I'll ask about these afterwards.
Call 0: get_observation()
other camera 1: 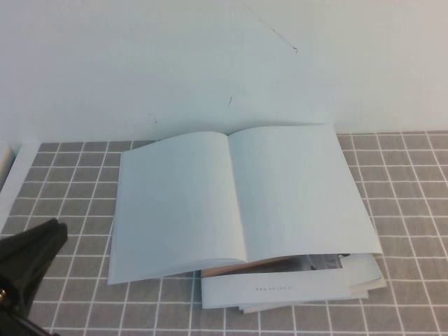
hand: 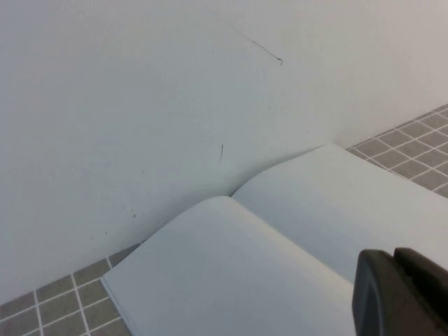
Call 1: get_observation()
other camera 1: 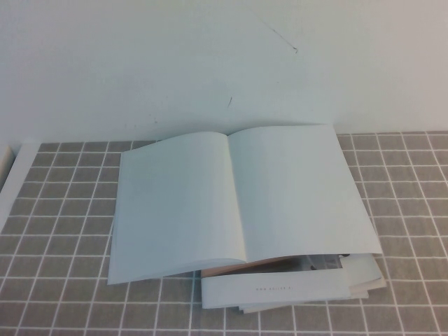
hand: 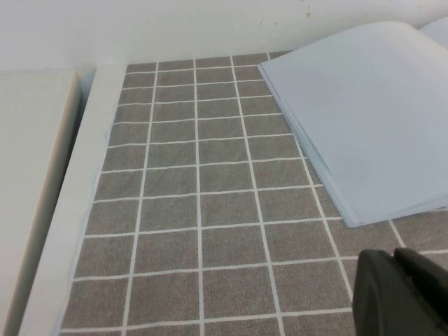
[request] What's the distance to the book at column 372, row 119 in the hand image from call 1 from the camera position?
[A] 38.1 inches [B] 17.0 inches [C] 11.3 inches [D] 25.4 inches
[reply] B
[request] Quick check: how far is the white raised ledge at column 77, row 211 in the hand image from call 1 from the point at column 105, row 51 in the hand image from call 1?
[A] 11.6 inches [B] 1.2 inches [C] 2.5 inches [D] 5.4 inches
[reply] A
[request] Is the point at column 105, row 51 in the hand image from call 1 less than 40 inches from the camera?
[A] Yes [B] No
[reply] A
